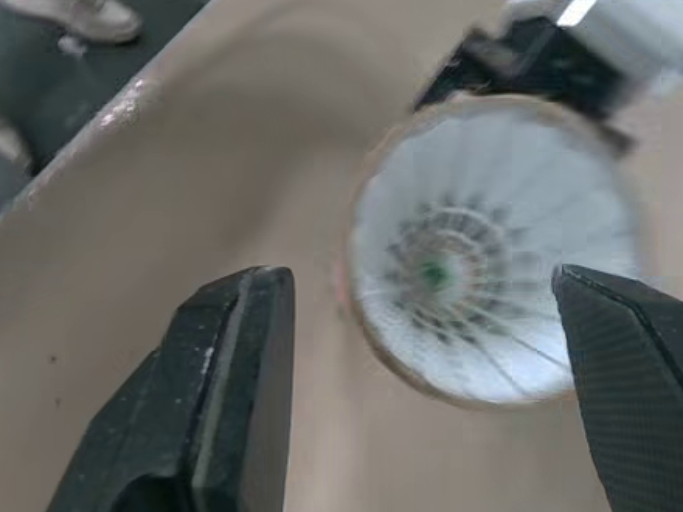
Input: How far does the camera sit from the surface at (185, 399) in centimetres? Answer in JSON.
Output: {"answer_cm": 6.3}
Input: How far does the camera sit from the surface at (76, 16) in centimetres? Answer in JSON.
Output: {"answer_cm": 113.6}
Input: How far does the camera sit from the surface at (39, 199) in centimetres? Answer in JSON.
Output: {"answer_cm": 25.8}
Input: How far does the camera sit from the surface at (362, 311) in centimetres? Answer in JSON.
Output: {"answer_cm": 14.0}
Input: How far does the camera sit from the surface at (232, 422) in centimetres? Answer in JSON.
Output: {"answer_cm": 6.2}
